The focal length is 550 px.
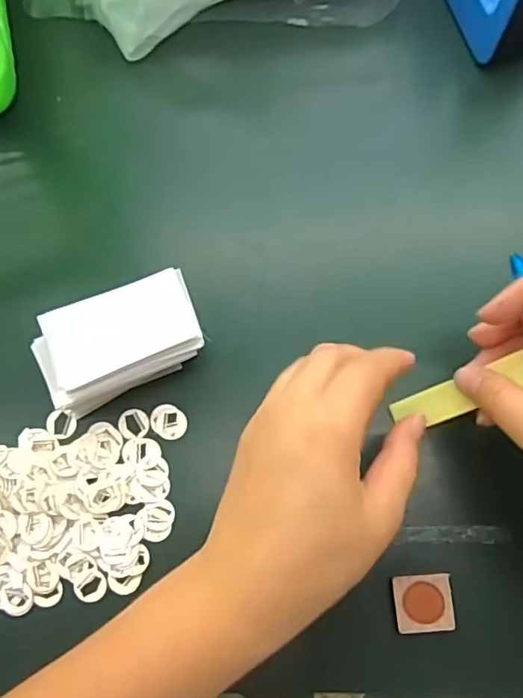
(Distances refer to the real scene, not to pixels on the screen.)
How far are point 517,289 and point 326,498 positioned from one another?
0.425 ft

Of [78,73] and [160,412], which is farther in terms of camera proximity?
[78,73]

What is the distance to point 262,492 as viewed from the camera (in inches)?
8.71

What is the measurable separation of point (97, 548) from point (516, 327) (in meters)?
0.25

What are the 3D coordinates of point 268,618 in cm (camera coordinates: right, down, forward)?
(0.3, 10.7, 20.7)

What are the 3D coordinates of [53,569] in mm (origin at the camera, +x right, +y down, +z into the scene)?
(-117, 124, 291)

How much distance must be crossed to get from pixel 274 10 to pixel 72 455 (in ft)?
1.02

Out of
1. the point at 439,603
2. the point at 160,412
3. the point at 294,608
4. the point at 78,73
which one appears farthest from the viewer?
the point at 78,73

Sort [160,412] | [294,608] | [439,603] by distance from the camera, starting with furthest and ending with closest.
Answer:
[160,412] > [439,603] > [294,608]

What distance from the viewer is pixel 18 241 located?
506mm

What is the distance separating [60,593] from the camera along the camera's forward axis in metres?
0.29

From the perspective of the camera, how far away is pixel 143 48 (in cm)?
38.6

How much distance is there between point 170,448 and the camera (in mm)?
315

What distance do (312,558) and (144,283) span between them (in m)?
0.17

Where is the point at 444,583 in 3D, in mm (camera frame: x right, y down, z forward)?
(97, 124, 280)

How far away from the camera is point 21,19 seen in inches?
15.36

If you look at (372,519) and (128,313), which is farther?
(128,313)

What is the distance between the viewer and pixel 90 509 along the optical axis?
0.982 ft

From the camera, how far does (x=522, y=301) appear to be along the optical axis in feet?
0.85

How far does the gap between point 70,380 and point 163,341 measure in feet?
0.18

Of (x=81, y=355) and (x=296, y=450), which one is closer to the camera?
(x=296, y=450)

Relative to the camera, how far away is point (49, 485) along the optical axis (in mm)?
298

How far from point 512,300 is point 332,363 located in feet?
0.28
